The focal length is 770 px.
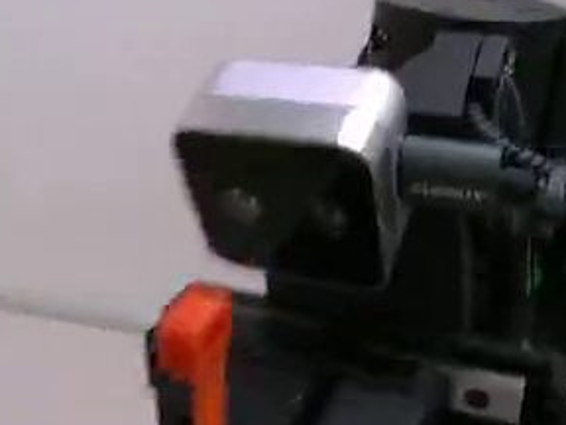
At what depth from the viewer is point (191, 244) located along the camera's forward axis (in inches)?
38.48

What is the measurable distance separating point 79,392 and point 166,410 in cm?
74.3

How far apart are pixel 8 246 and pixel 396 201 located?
3.028 feet

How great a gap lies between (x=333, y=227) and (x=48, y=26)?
805 mm

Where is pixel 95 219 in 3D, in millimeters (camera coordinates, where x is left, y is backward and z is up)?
(237, -969, -9)

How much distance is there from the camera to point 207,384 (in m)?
0.093

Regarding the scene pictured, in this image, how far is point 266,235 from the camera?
160 millimetres

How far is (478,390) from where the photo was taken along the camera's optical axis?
6.86 inches

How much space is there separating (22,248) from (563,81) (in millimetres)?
879

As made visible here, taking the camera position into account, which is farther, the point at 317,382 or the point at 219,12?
the point at 219,12

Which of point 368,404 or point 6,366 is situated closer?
point 368,404

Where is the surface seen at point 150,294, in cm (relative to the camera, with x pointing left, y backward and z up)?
(17.4, -100.7, -10.7)

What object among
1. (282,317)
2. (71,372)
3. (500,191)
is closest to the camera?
(500,191)

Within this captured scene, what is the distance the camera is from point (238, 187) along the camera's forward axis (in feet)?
0.498

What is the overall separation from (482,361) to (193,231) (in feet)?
2.654

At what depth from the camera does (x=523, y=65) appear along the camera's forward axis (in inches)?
8.15

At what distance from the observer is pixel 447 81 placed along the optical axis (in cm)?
15.5

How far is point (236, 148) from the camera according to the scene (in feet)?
0.472

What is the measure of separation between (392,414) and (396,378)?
0.014 meters

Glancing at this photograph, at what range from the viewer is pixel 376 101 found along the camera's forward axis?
0.141 m

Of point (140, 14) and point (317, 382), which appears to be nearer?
point (317, 382)

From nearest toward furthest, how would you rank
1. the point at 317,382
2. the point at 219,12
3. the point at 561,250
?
the point at 317,382, the point at 561,250, the point at 219,12

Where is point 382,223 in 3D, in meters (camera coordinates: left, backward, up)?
(-0.019, -0.146, -0.002)
